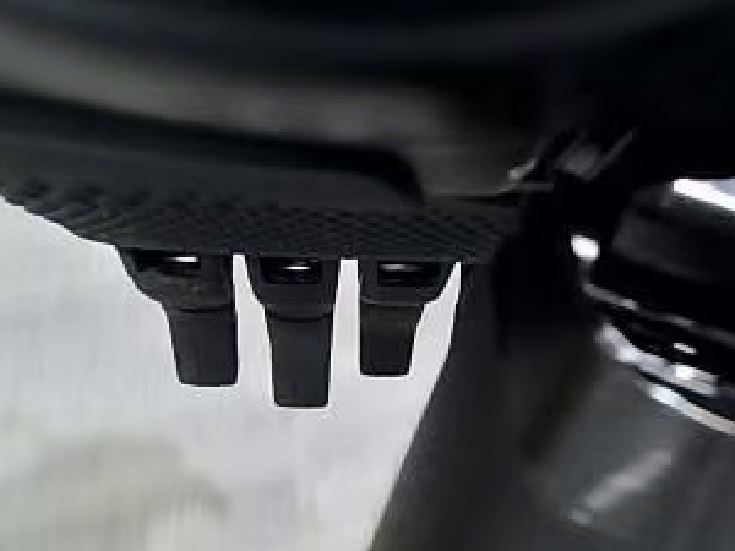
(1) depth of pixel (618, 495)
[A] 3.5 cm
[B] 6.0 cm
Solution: [B] 6.0 cm
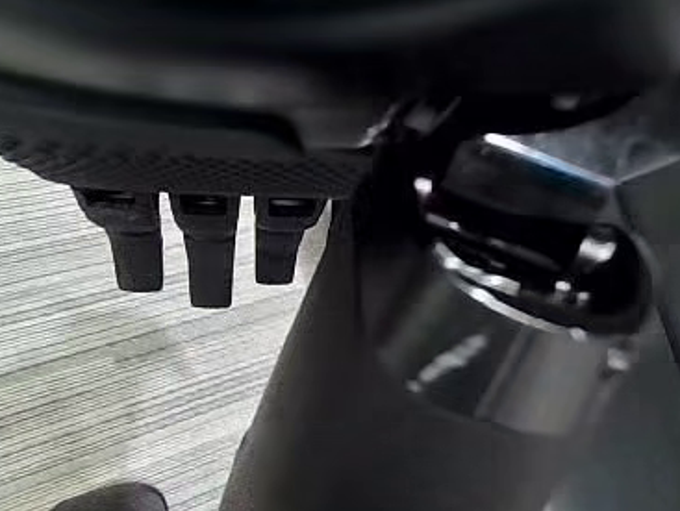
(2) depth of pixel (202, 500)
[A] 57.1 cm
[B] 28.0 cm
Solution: [A] 57.1 cm
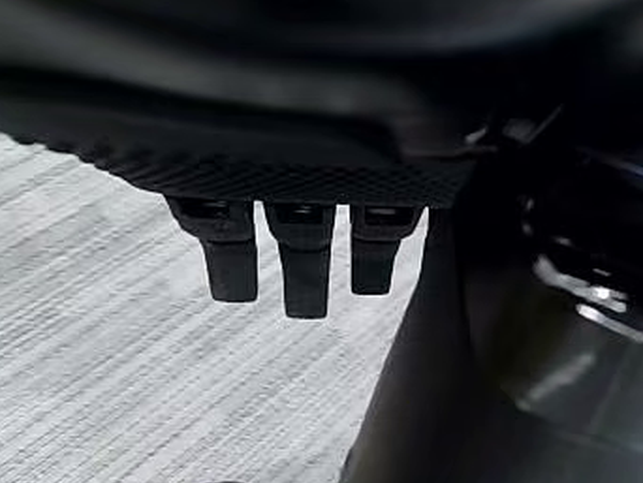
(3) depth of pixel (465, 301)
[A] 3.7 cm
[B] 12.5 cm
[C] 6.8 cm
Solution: [C] 6.8 cm
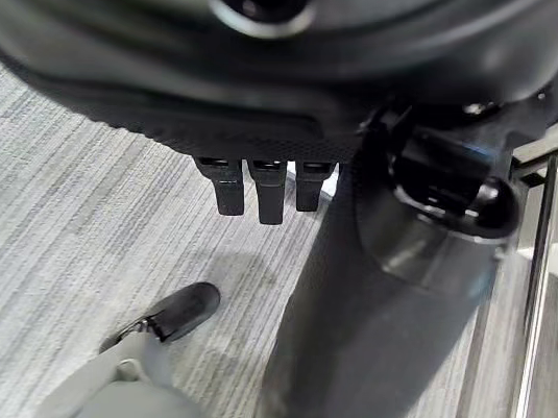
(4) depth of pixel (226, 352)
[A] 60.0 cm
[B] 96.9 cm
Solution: [A] 60.0 cm
